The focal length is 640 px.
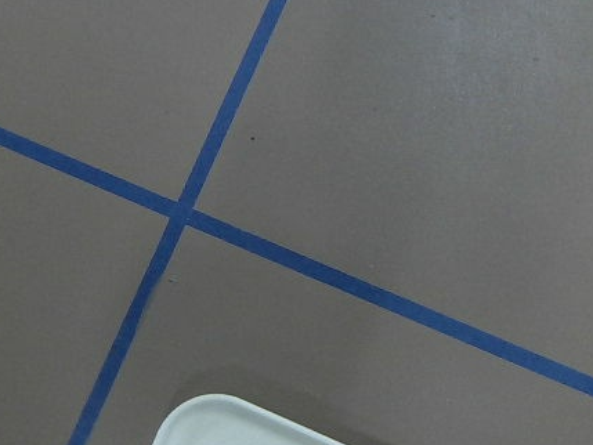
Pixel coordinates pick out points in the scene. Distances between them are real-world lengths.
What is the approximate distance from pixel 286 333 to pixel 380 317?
0.180ft

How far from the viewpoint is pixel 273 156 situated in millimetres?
377

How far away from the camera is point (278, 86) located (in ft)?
1.25

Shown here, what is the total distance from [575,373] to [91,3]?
1.180ft

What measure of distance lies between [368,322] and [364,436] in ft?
0.21

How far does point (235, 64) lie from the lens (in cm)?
38.4

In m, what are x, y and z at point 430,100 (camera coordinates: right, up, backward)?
(0.079, 0.072, -0.375)

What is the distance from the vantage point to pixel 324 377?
1.194 ft

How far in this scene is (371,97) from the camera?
1.237 feet

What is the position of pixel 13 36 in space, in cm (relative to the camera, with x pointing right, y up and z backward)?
(-17.3, 11.4, -39.4)

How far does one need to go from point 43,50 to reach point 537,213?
12.23 inches

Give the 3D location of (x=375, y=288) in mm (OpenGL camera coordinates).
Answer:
(45, -38, -367)

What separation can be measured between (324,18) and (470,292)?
184 millimetres

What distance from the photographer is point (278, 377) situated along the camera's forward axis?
0.36 m

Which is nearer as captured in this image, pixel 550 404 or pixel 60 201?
pixel 550 404

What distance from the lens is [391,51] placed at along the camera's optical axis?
14.90 inches

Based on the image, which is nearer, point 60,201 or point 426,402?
point 426,402

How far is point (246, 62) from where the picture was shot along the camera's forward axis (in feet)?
1.26

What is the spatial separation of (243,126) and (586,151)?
201 millimetres

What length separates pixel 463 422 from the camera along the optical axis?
35.7 cm
